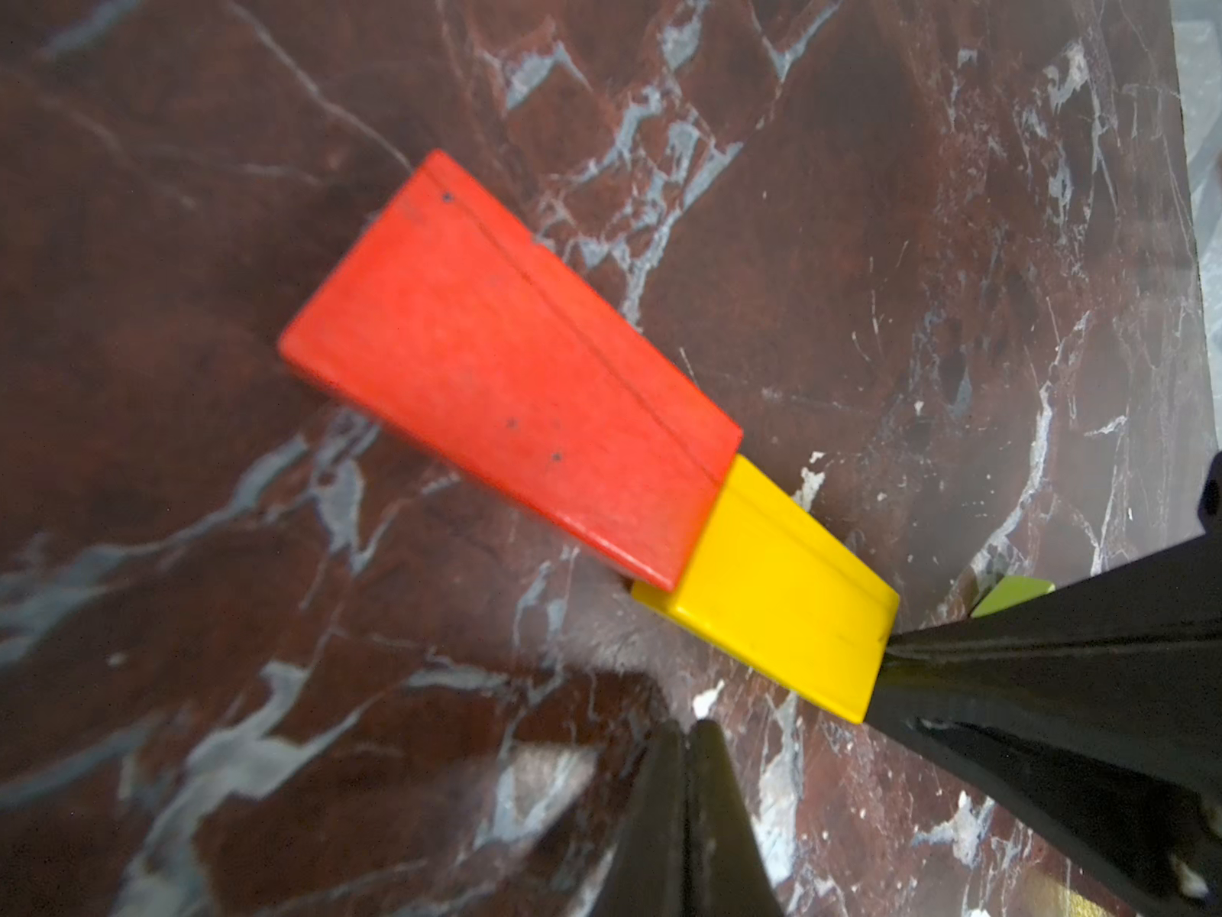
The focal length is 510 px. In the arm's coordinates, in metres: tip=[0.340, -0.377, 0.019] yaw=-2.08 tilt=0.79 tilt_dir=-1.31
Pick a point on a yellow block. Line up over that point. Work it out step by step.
Yellow block: at (776, 594)
Going straight down, the gripper lands at: (671, 736)
Error right in the image ≈ 0.013 m
Error up in the image ≈ 0.026 m
Image right, in the arm's axes = (cos(yaw), sin(yaw)) = (cos(-2.08), sin(-2.08)) = (-0.487, -0.873)
Image up, in the arm's axes = (-sin(yaw), cos(yaw)) = (0.873, -0.487)
Move = error right * image right + error up * image up = 0.013 * (-0.487, -0.873) + 0.026 * (0.873, -0.487) = (0.016, -0.024) m
Target = tip + move = (0.340, -0.377) + (0.016, -0.024) = (0.356, -0.401) m
Length of the move = sqrt(0.016^2 + (-0.024)^2) = 0.029 m
Lined up before the move (within 0.02 m)? 0.029 >= 0.02, so no
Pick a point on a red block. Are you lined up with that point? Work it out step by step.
Red block: at (455, 332)
Going straight down, the gripper lands at: (671, 736)
Error right in the image ≈ -0.043 m
Error up in the image ≈ 0.063 m
Image right, in the arm's axes = (cos(yaw), sin(yaw)) = (cos(-2.08), sin(-2.08)) = (-0.487, -0.873)
Image up, in the arm's axes = (-sin(yaw), cos(yaw)) = (0.873, -0.487)
Move = error right * image right + error up * image up = -0.043 * (-0.487, -0.873) + 0.063 * (0.873, -0.487) = (0.076, 0.007) m
Target = tip + move = (0.340, -0.377) + (0.076, 0.007) = (0.416, -0.370) m
Length of the move = sqrt(0.076^2 + 0.007^2) = 0.076 m
Lined up (within 0.02 m)? 0.076 >= 0.02, so no
